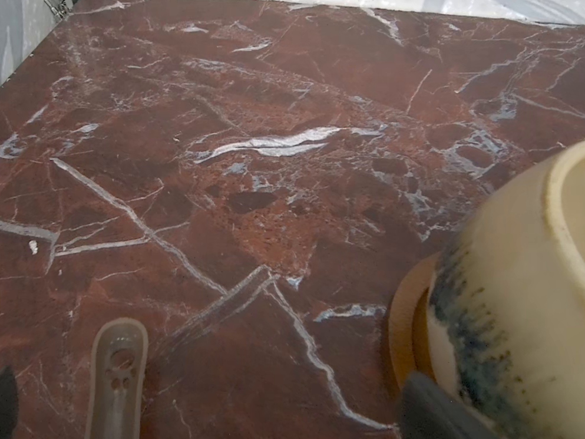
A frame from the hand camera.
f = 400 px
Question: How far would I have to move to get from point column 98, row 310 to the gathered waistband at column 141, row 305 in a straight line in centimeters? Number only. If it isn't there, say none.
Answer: none

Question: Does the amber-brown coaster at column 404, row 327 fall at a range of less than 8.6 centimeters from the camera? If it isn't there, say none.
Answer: Nope

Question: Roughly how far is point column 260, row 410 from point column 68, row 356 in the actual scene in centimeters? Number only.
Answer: 8.6

